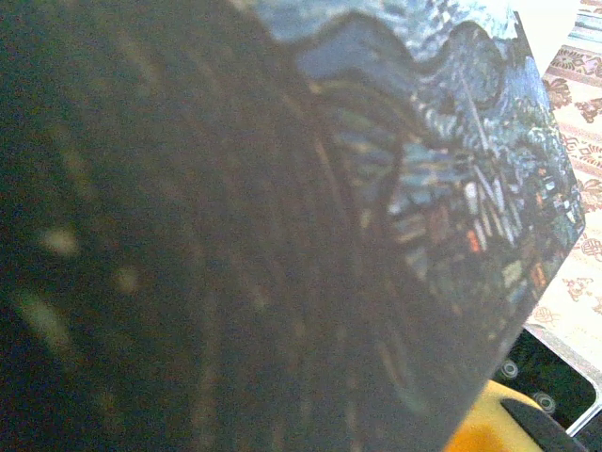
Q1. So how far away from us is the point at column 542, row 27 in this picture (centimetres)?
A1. It's roughly 48.3 cm from the lens.

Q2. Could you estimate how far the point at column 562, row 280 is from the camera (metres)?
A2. It's roughly 0.630 m from the lens.

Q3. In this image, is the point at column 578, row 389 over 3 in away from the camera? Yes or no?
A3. yes

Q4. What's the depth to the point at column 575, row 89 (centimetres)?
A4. Around 65.0 cm.

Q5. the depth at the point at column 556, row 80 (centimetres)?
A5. The point at column 556, row 80 sits about 66.6 cm away.

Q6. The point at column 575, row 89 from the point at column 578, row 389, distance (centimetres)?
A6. About 69.7 cm, straight-line.

